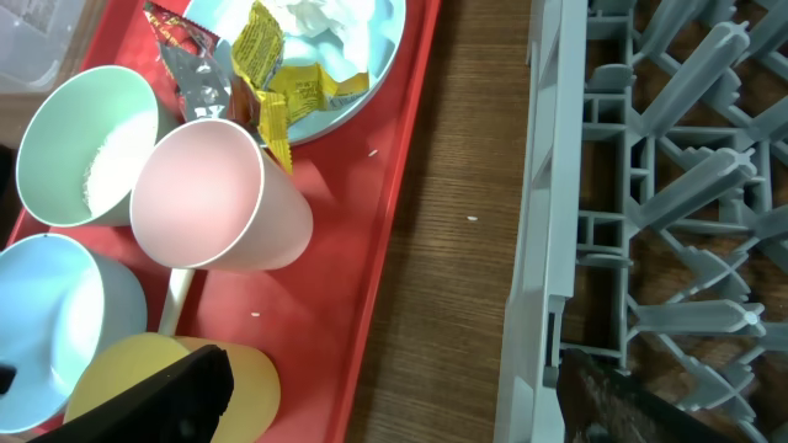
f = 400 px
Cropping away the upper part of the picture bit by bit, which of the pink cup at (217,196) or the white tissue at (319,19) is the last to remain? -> the pink cup
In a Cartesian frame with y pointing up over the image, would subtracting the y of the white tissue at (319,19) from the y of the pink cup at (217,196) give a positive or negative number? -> negative
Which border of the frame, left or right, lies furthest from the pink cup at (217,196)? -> right
